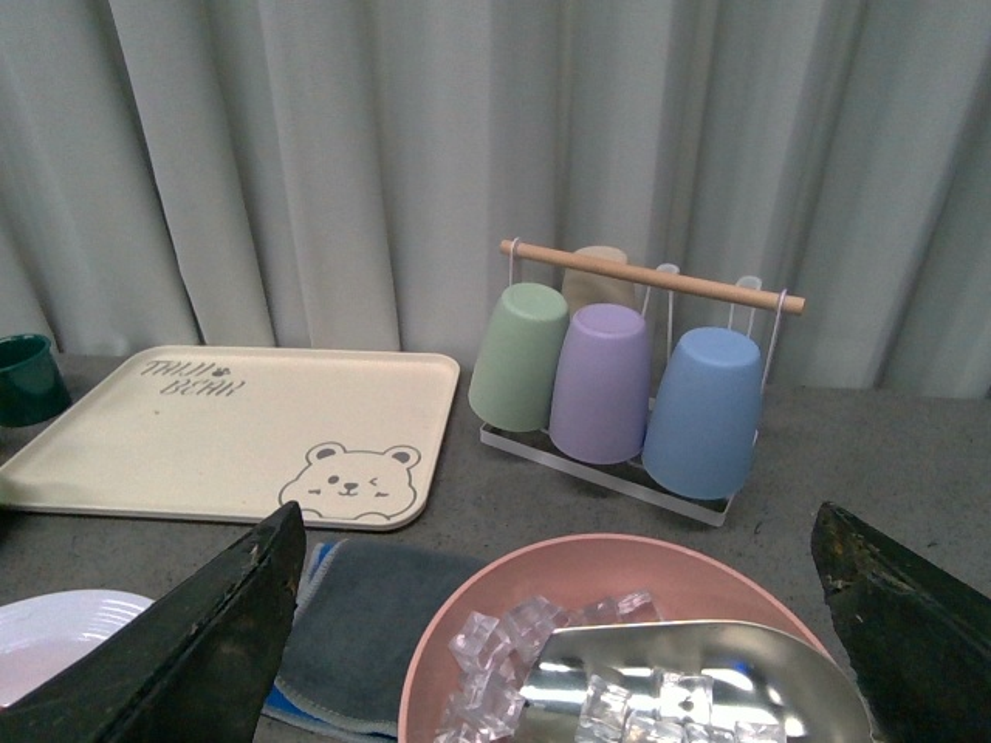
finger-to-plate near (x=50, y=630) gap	0.43m
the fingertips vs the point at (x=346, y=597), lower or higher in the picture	higher
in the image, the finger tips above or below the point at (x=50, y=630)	above
